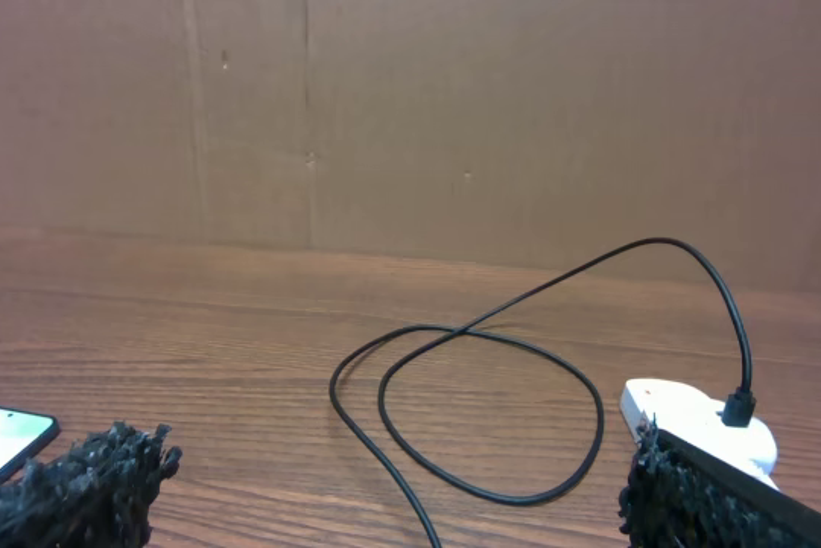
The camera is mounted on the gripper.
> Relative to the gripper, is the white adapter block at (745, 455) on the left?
no
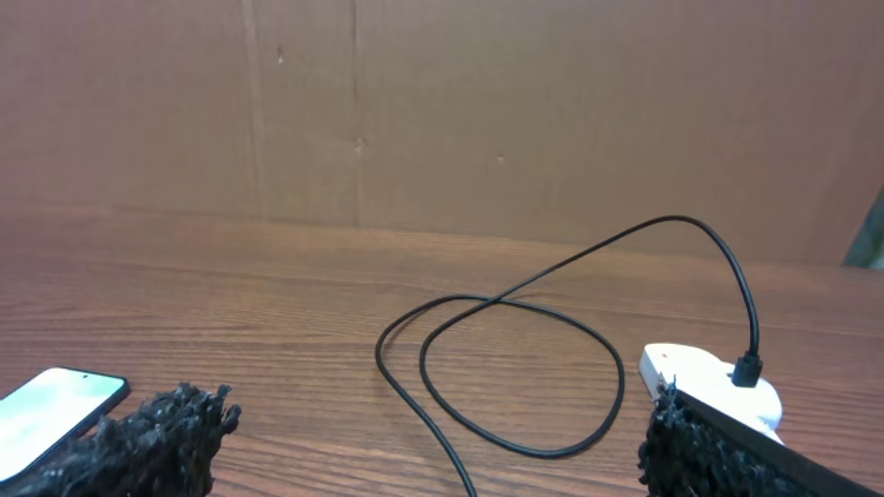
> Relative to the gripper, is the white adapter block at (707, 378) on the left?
no
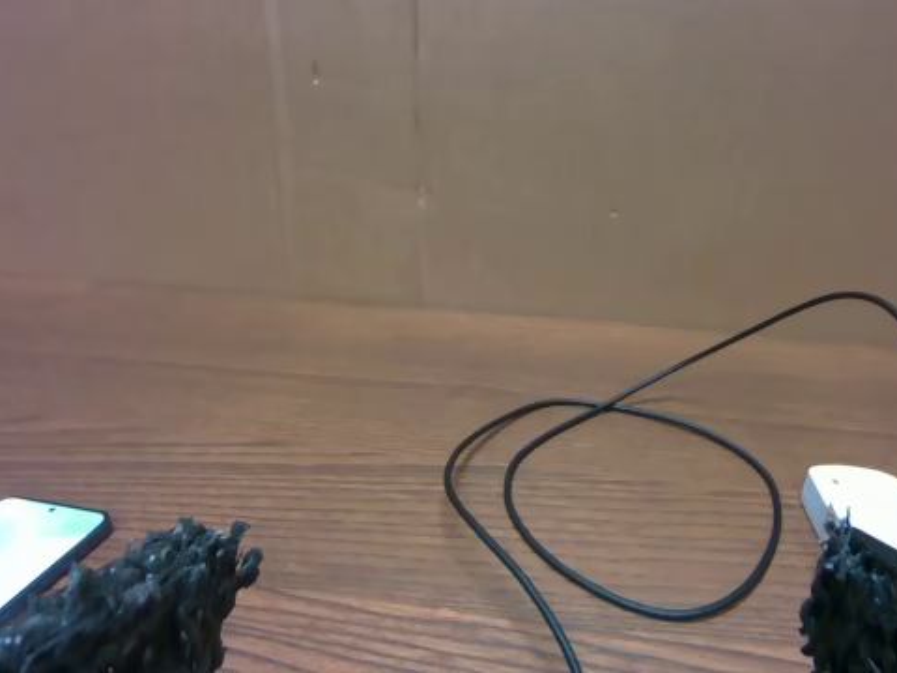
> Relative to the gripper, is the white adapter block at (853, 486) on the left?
no
